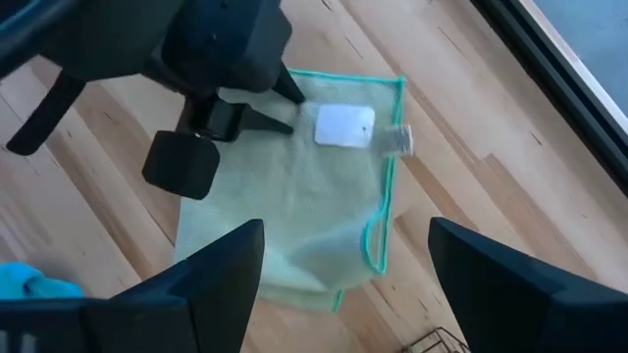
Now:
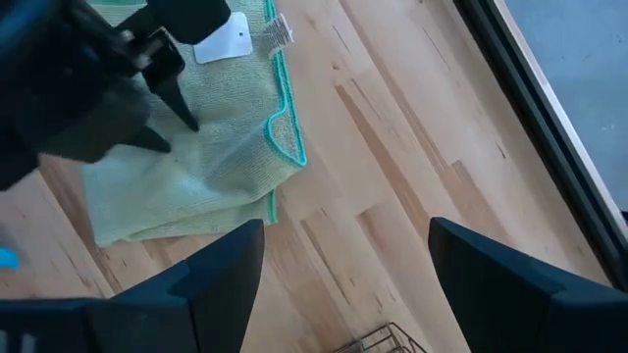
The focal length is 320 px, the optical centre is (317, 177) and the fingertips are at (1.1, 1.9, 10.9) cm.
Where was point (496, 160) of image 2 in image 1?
[532, 148]
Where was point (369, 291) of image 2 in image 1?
[413, 297]
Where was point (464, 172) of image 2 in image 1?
[499, 165]
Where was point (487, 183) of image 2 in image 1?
[525, 174]
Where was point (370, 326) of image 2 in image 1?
[418, 332]
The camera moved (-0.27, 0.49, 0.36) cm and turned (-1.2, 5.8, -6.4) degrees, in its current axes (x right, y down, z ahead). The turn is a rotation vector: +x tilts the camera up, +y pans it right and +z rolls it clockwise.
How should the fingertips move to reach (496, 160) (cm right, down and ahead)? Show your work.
Same point in image 1: (532, 148)
Lens distortion: small
With the camera's turn undone = (532, 148) rotated by (1.2, -5.8, 6.4) degrees = (490, 164)
Shift in x = 490 − 496 = -6 px, too small to triangulate
Depth by eye ≈ 30.4 cm
Right of the camera = (x − centre x) × depth / focal length = (496 − 317) × 30.4 / 320 = 17.0 cm
Down from the camera = (y − centre y) × depth / focal length = (160 − 177) × 30.4 / 320 = -1.6 cm
From the fingertips = (right, down, depth) − fingertips = (17.0, -1.6, 30.4) − (1.1, 1.9, 10.9) = (15.9, -3.5, 19.5) cm
Would closing now pinch that exact spot? no
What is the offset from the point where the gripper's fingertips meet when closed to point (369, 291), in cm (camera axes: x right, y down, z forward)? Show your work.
Same point in image 1: (413, 297)
Lens distortion: small
With the camera's turn undone = (413, 297) rotated by (1.2, -5.8, 6.4) degrees = (365, 295)
Shift in x = 365 − 369 = -4 px, too small to triangulate
Depth by eye ≈ 29.7 cm
Right of the camera = (x − centre x) × depth / focal length = (369 − 317) × 29.7 / 320 = 4.8 cm
Down from the camera = (y − centre y) × depth / focal length = (291 − 177) × 29.7 / 320 = 10.6 cm
From the fingertips = (right, down, depth) − fingertips = (4.8, 10.6, 29.7) − (1.1, 1.9, 10.9) = (3.7, 8.7, 18.8) cm
Would closing now pinch that exact spot? no
